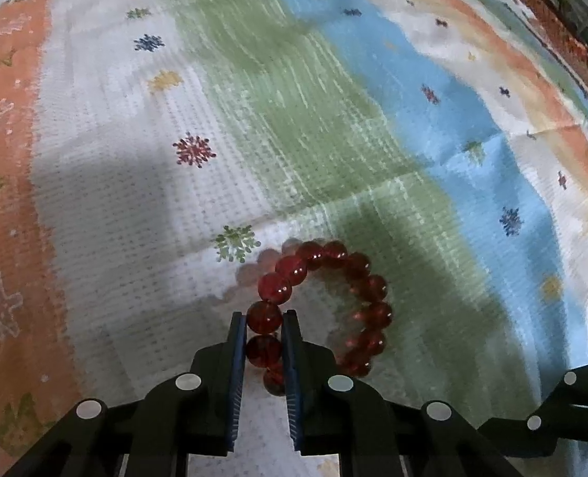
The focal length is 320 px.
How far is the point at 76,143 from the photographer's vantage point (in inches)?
5.80

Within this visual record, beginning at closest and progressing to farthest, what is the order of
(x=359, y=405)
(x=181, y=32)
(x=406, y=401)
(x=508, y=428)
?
(x=359, y=405) < (x=508, y=428) < (x=406, y=401) < (x=181, y=32)

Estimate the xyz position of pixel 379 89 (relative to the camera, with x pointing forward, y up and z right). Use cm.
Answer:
(21.6, 11.0, 6.6)

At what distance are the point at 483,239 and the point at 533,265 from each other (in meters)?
0.056

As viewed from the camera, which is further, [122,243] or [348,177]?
[348,177]

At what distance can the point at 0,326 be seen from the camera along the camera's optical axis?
103 millimetres

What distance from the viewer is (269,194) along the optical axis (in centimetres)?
16.3

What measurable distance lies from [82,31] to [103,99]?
10.6 cm

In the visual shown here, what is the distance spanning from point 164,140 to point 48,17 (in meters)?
0.231

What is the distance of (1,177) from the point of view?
0.128 meters

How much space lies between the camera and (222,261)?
144 mm

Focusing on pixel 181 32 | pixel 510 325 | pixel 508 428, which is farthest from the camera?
pixel 181 32

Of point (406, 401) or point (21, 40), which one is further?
point (21, 40)

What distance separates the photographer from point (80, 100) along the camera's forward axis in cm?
15.8

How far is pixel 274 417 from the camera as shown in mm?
123

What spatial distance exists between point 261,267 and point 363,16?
27.8 centimetres

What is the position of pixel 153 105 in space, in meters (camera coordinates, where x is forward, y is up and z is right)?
(0.168, 0.081, -0.082)

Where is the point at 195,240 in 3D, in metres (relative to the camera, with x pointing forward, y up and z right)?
(0.145, -0.001, -0.046)

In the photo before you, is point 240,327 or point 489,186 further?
point 489,186

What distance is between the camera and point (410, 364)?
0.146 metres

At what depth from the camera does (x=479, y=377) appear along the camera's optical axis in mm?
152

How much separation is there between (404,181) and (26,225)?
217mm

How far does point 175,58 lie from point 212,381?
20.6cm
